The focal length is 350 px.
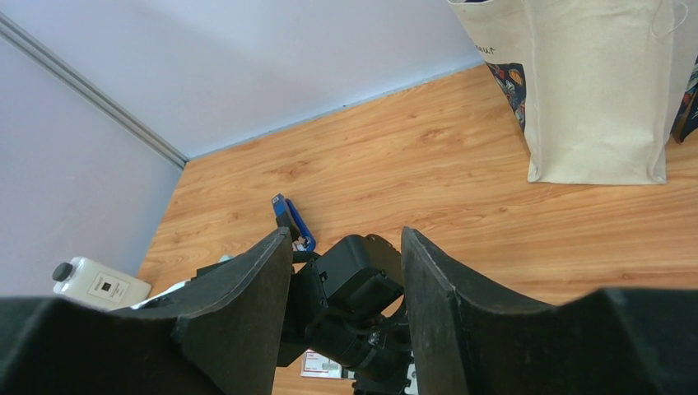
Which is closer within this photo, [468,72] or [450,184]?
[450,184]

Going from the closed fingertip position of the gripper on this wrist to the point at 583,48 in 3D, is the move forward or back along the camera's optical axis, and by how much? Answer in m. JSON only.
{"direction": "forward", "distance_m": 0.227}

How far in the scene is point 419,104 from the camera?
0.710m

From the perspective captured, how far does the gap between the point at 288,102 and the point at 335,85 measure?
0.131 m

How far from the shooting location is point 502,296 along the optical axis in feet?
0.250

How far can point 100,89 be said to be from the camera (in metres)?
0.895

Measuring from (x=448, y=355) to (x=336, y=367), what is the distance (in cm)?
45.6

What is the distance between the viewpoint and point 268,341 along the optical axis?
0.354 ft

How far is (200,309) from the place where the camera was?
6.8cm

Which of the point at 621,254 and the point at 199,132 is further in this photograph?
the point at 199,132

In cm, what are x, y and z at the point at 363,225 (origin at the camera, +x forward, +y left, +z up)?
(61.0, -3.1, -5.1)

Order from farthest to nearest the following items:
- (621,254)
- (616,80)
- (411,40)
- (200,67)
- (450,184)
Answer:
(200,67)
(411,40)
(450,184)
(621,254)
(616,80)

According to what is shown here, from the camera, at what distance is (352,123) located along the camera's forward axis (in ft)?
2.560

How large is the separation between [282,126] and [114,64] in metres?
0.416

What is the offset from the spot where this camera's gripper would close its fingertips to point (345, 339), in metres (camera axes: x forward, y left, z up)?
(0.154, -0.006, -0.106)

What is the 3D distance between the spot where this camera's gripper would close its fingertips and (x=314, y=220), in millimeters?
528

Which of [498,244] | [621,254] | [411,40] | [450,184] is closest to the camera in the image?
[621,254]

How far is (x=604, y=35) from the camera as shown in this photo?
14.05 inches

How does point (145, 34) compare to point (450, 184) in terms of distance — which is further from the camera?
point (145, 34)

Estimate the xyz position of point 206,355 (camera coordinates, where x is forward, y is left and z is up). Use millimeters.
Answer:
(62, 25, -28)

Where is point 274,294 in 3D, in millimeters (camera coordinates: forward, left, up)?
(116, 23, -32)

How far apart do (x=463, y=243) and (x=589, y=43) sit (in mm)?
282

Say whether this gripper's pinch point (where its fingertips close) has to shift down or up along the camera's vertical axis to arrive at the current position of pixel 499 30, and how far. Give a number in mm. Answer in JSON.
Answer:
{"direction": "up", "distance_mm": 215}

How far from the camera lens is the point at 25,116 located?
2.523ft

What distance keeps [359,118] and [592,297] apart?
76.4 centimetres

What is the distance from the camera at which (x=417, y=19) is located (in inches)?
25.82

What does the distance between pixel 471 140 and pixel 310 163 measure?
339 millimetres
